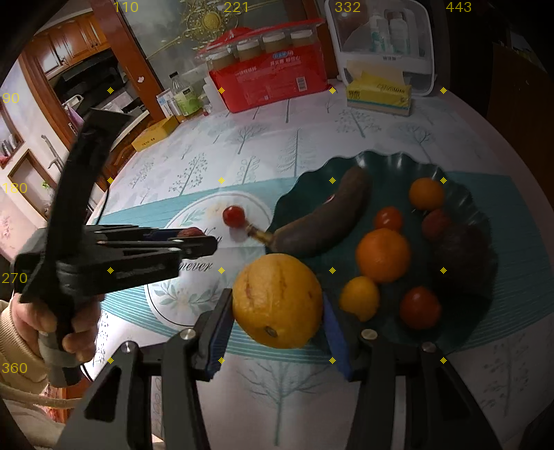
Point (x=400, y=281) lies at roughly 16.3 centimetres from the camera.
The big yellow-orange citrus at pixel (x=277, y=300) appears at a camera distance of 10.0 centimetres.
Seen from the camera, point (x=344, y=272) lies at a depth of 18.6 centimetres.
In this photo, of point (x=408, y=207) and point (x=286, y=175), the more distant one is point (x=286, y=175).
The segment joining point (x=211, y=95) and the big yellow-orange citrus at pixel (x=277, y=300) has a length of 67.5 centimetres.
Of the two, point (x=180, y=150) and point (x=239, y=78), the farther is point (x=180, y=150).
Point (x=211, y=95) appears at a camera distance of 53.0 centimetres.
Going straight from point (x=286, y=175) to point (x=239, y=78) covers 34.5 centimetres.
